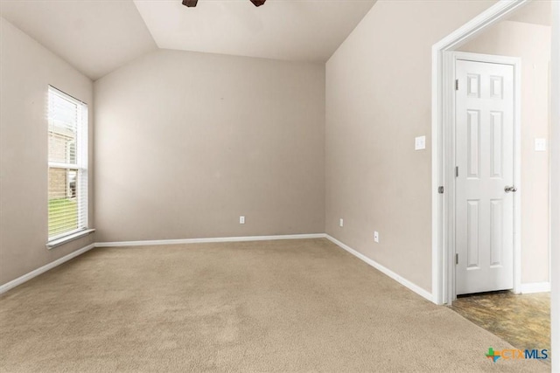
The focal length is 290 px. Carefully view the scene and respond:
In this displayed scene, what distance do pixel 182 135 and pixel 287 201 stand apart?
1970mm

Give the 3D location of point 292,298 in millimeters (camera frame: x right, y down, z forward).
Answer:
(107, 945, 2428)

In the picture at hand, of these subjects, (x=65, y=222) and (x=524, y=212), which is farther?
(x=65, y=222)

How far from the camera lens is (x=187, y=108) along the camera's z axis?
4.50 meters

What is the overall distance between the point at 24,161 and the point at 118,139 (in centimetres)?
153

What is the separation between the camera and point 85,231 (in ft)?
13.2

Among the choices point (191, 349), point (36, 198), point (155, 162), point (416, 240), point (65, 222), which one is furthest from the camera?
point (155, 162)

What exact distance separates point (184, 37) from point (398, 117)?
10.3 feet

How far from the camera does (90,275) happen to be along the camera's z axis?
3.02 m

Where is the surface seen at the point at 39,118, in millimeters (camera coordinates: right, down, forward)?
(-2582, -734, 3092)

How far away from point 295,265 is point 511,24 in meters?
3.13

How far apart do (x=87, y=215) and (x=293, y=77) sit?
381 cm

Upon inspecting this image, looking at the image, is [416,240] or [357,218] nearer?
[416,240]

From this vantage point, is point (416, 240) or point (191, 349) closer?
point (191, 349)

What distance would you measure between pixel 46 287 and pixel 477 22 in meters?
4.11

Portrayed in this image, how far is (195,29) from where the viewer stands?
3836mm

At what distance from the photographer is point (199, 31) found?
3881 millimetres

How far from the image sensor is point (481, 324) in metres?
2.01

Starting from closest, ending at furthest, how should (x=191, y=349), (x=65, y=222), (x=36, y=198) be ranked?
(x=191, y=349)
(x=36, y=198)
(x=65, y=222)

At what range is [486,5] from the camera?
1.86 metres

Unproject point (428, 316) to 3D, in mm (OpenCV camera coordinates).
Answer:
(1078, 948, 2092)

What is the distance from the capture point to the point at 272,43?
420 centimetres

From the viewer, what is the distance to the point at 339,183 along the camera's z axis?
4352 mm
